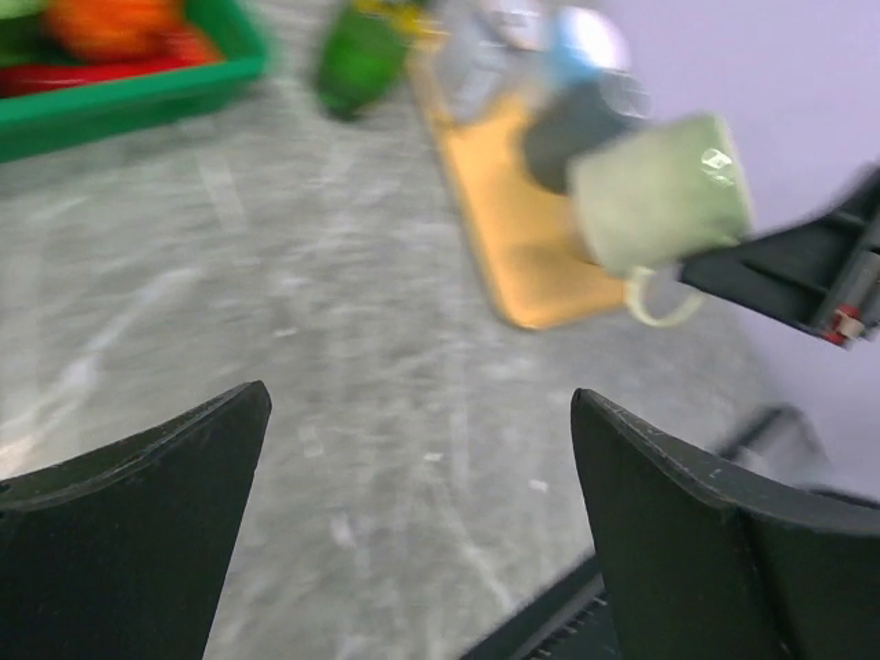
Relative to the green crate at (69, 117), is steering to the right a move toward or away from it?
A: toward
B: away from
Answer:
B
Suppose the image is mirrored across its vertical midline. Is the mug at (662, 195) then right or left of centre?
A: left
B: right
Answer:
A
